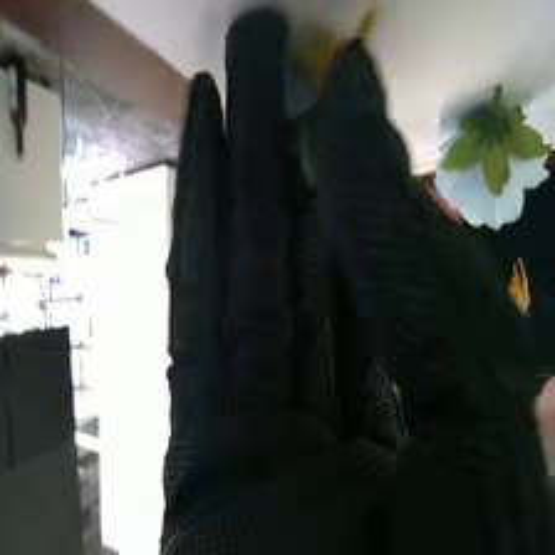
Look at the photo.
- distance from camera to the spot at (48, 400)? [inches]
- ~23.1 inches
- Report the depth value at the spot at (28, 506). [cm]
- ~55.6 centimetres
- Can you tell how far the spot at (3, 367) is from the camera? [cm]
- ~53.2 centimetres
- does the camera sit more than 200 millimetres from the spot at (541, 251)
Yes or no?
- yes
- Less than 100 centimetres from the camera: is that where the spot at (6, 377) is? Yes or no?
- yes
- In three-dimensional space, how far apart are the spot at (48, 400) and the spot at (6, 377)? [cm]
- ~7.4 centimetres
